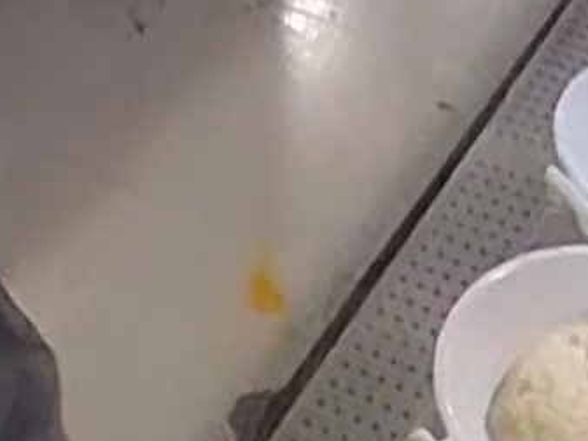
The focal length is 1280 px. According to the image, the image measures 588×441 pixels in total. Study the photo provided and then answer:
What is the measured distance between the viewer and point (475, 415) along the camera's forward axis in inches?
34.84

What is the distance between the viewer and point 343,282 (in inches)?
92.13

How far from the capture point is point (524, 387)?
82.0 centimetres

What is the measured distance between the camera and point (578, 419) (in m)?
0.803
